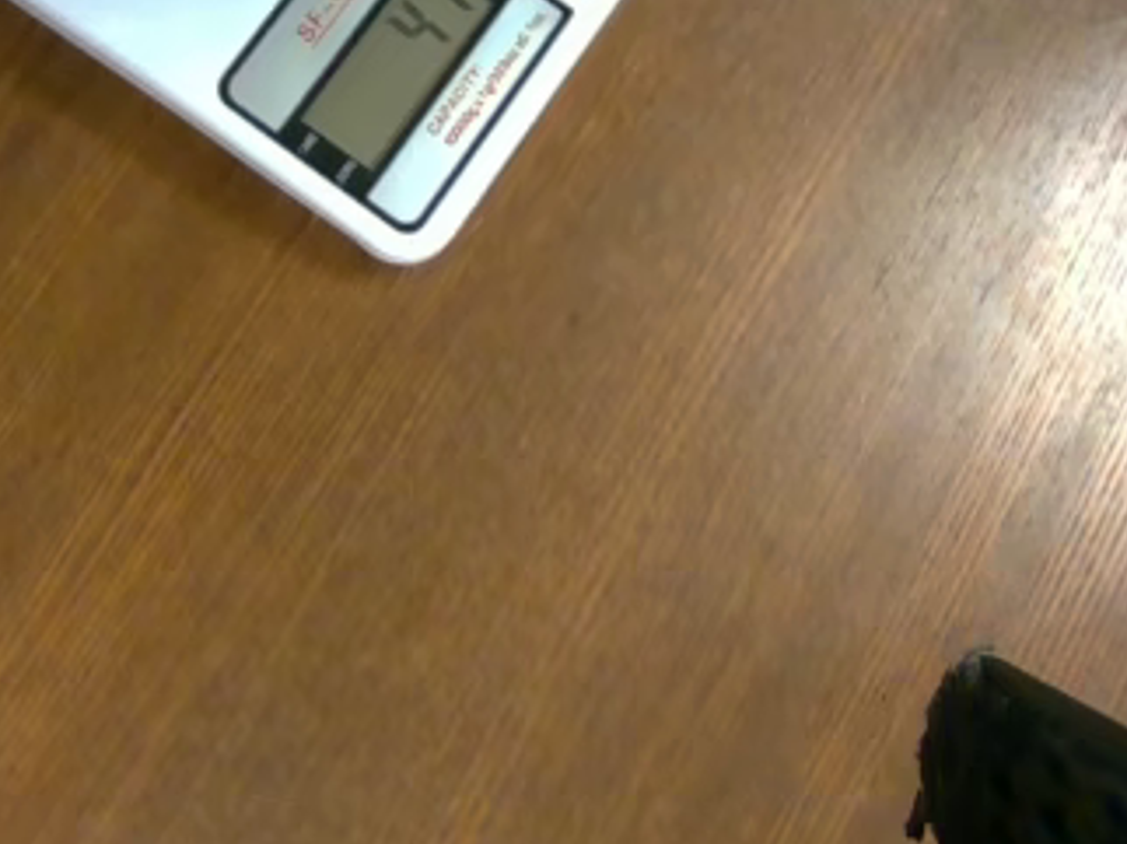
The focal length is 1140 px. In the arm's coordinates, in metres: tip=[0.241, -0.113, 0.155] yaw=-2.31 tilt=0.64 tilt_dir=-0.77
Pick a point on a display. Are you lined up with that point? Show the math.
Display: at (386, 78)
Going straight down, the gripper lands at: (389, 583)
Error right in the picture ≈ -0.003 m
Error up in the picture ≈ 0.114 m
Picture right, in the arm's axes = (cos(yaw), sin(yaw)) = (cos(-2.31), sin(-2.31)) = (-0.674, -0.739)
Picture up, in the arm's axes = (-sin(yaw), cos(yaw)) = (0.739, -0.674)
Move = error right × picture right + error up × picture up = -0.003 × (-0.674, -0.739) + 0.114 × (0.739, -0.674) = (0.086, -0.075) m
Goal = tip + move = (0.241, -0.113) + (0.086, -0.075) = (0.327, -0.188) m
Length of the move = √(0.086² + (-0.075)²) = 0.114 m
Lined up (within 0.02 m)? 0.114 ≥ 0.02, so no
